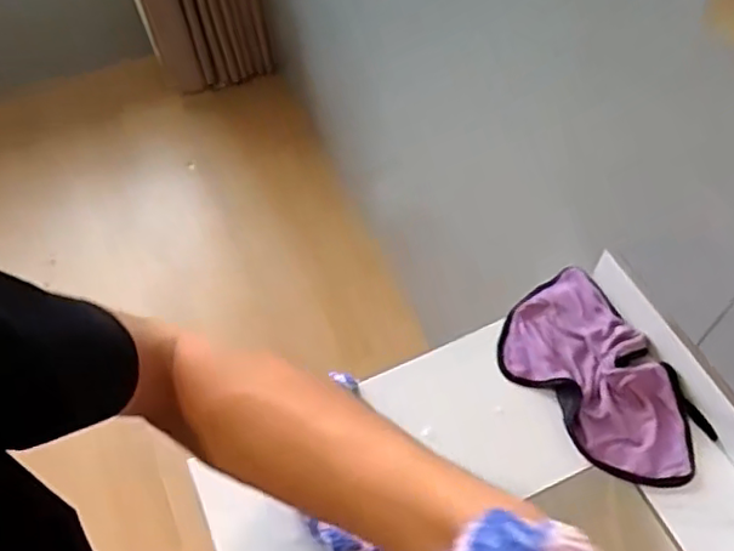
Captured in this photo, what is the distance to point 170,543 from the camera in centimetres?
140.9

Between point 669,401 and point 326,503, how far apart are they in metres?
0.48

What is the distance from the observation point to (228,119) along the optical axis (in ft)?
7.61

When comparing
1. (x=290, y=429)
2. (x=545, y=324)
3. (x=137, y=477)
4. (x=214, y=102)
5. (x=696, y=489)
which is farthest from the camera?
(x=214, y=102)

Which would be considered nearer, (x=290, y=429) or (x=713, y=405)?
(x=290, y=429)

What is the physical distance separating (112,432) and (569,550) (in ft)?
4.28

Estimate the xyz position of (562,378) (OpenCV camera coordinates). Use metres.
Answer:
(0.200, 0.105, 0.723)

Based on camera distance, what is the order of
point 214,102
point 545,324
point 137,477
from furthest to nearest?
point 214,102 → point 137,477 → point 545,324

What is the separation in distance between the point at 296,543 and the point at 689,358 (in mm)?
424

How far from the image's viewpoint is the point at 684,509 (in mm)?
676

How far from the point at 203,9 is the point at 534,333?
240.0 cm

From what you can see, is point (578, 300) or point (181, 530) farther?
point (181, 530)

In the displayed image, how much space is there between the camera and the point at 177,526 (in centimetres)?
140.4

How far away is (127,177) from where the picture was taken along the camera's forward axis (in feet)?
7.79

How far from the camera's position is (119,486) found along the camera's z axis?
53.44 inches

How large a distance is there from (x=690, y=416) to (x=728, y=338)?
12.1 centimetres

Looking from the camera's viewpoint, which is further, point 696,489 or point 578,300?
point 578,300

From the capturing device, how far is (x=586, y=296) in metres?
0.79

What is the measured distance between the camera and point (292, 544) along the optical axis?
2.166 ft

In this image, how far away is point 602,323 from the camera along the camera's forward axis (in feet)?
2.51

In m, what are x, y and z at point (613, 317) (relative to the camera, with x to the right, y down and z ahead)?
(0.265, 0.045, 0.762)

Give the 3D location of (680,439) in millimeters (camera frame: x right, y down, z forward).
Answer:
(304, 160, 691)

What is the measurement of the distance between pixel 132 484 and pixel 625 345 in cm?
101.7
